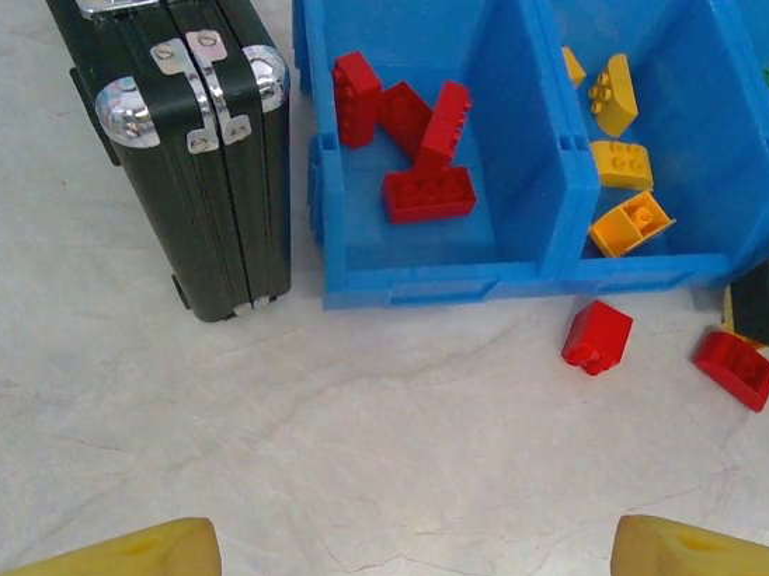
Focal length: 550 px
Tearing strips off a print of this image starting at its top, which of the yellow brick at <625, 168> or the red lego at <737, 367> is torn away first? the yellow brick
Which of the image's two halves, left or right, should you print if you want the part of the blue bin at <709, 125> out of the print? left
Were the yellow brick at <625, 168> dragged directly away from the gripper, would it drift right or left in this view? right
